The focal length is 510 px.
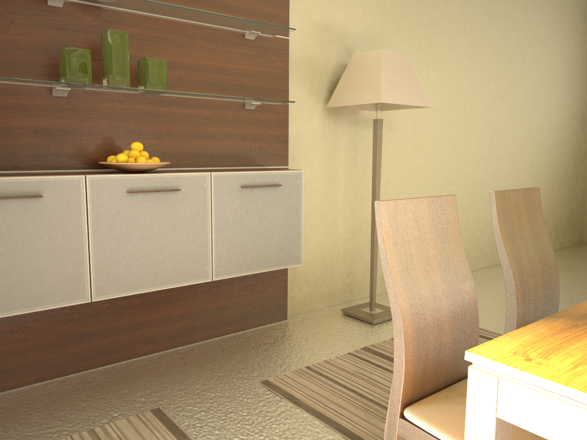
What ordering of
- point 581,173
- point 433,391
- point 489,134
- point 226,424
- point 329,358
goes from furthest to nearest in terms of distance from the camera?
point 581,173
point 489,134
point 329,358
point 226,424
point 433,391

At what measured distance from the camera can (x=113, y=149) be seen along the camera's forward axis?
8.55 ft

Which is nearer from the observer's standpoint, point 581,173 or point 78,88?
point 78,88

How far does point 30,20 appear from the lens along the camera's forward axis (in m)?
2.31

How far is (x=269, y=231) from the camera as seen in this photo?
286cm

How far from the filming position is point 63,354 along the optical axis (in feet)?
8.40

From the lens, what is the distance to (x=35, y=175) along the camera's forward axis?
2.16 m

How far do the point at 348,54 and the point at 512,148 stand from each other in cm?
241

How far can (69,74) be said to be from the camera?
224cm

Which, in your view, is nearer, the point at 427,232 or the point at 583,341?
the point at 583,341

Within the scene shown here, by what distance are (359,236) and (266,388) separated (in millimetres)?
1692

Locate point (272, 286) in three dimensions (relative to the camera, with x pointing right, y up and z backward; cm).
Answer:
(-14, -44, -335)

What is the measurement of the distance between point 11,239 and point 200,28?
1.52 metres

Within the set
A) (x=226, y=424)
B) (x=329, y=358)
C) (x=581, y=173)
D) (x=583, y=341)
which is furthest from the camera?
(x=581, y=173)

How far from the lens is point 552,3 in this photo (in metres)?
5.31

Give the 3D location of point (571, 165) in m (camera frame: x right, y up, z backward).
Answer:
(3.28, 0.64, -6.00)

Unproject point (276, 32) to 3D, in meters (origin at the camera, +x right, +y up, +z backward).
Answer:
(-0.10, 1.10, -2.99)

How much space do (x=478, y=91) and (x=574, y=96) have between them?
6.43ft

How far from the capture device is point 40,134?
2387 millimetres

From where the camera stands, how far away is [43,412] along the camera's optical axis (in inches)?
88.0

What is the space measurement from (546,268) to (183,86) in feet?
6.62

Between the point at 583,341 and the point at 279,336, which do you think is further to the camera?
the point at 279,336

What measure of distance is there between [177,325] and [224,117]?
1.24 meters
